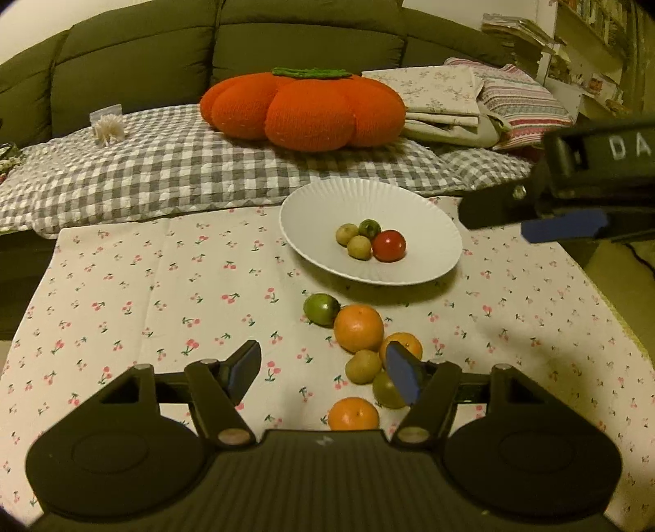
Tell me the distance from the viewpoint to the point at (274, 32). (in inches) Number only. 26.3
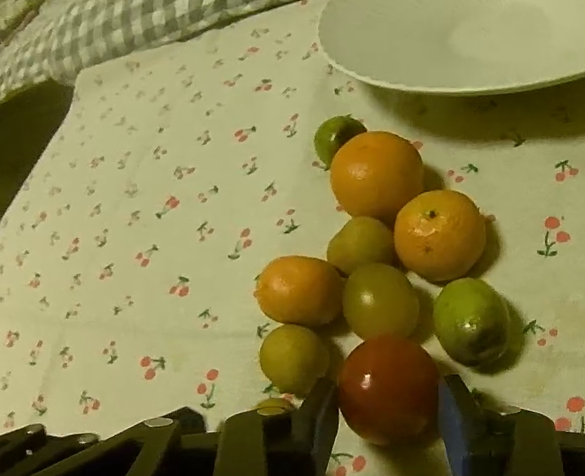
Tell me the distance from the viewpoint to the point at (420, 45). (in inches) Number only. 11.0
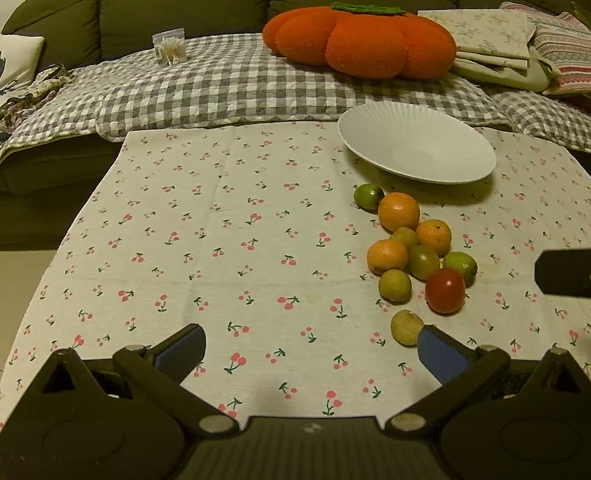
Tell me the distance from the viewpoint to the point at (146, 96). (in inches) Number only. 18.4
